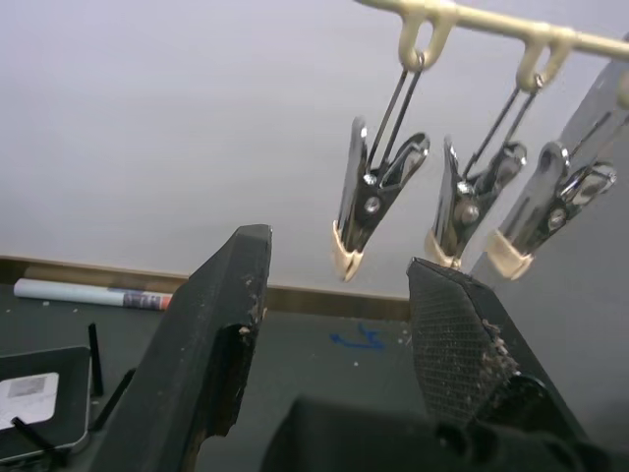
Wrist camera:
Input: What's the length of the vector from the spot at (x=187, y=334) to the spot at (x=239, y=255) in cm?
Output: Somewhere around 2.0 centimetres.
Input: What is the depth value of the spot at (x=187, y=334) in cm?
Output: Looks like 6.3 centimetres.
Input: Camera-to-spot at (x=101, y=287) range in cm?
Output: Approximately 91.6 centimetres.
